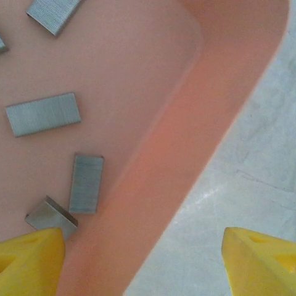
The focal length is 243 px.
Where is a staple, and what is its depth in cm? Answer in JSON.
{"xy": [51, 216], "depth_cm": 10.8}
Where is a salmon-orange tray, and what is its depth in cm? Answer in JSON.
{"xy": [151, 185], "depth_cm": 9.4}
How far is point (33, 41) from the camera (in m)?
0.096
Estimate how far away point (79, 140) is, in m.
0.109
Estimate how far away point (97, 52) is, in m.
0.103
